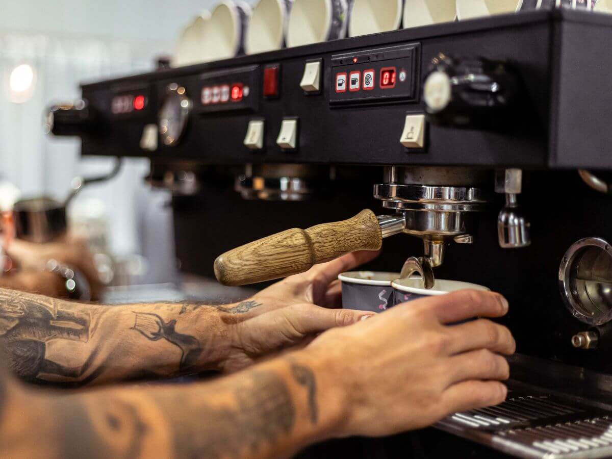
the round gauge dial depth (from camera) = 45.7 inches
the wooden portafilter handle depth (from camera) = 33.4 inches
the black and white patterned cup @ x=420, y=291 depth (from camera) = 32.2 inches
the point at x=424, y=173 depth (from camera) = 34.2 inches
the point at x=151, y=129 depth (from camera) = 48.7 inches
